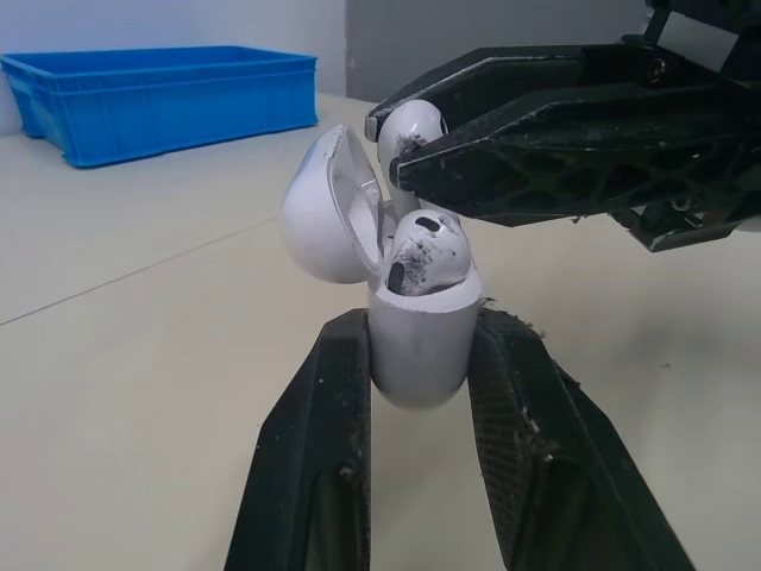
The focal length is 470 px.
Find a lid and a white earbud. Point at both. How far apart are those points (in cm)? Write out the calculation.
Lid: at (334, 202), depth ≈ 7.9 cm
White earbud: at (432, 258), depth ≈ 7.6 cm
Offset across the image ≈ 1.9 cm
Depth offset = 7.9 - 7.6 = 0.3 cm
Straight-line distance = √(offset across the image² + depth offset²) = √(1.9² + 0.3²) = 1.9 cm
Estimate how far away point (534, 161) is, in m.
0.092
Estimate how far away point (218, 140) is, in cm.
52.7
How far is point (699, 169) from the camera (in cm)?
10.3
